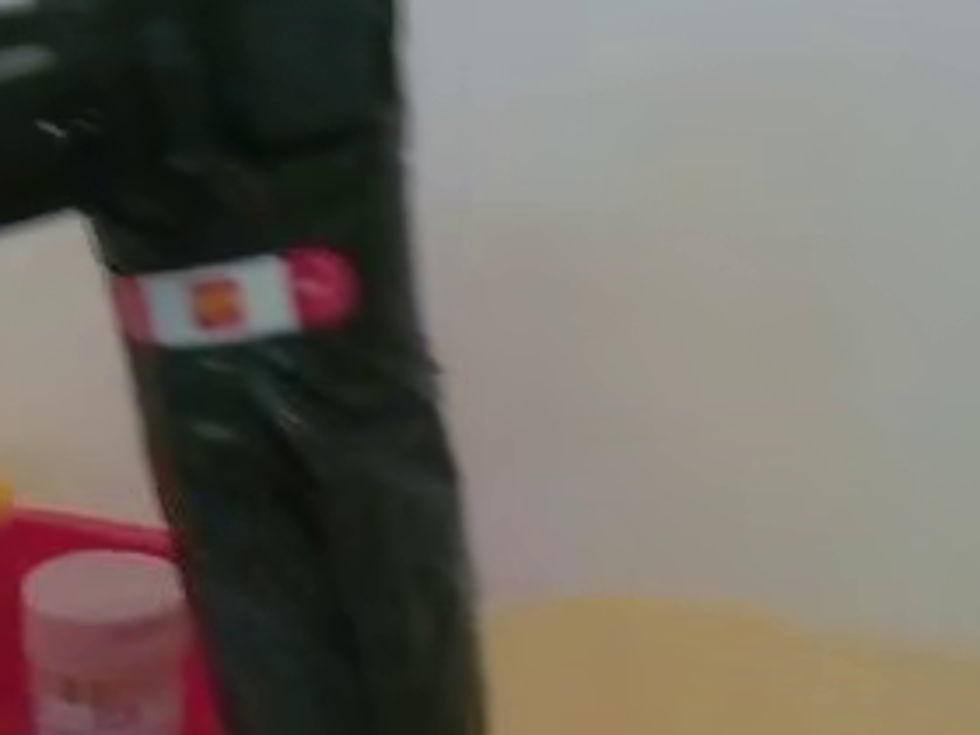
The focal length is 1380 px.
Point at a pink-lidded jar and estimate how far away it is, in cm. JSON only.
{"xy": [106, 610], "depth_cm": 40.8}
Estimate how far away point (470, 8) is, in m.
0.45
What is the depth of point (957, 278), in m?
0.43
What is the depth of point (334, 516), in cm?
20.2
